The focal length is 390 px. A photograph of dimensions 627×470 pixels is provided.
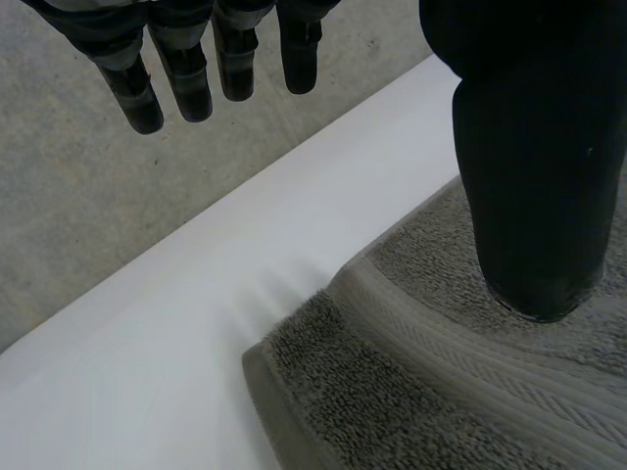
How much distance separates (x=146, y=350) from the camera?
41.1 centimetres

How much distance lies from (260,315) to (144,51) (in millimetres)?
404

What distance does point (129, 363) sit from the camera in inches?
15.94

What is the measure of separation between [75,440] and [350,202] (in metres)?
0.360

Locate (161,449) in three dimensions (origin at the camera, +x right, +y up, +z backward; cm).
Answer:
(-12.3, -17.0, -30.6)

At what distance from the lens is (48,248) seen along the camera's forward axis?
0.535m

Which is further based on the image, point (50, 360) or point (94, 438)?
point (50, 360)

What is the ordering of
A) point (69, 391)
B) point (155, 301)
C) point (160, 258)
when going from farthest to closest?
point (160, 258)
point (155, 301)
point (69, 391)

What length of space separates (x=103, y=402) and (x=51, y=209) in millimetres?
296

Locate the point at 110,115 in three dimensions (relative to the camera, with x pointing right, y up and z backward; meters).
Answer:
(-0.281, 0.170, -0.526)

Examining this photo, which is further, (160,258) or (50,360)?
(160,258)

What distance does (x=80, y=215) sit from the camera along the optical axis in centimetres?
54.3

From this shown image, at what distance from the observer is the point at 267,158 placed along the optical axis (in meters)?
0.642

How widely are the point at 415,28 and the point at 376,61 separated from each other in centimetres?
10.4

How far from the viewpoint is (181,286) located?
47.7 centimetres

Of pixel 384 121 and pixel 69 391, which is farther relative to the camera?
pixel 384 121

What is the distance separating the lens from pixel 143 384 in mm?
372

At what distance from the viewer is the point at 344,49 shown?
0.652m

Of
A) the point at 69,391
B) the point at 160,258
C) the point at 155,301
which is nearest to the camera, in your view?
the point at 69,391

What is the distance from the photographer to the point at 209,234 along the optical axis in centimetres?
54.8

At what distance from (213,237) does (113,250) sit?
16.6 centimetres

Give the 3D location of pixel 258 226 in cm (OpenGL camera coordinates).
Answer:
(-7.4, 1.5, -50.8)

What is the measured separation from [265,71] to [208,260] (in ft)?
1.040
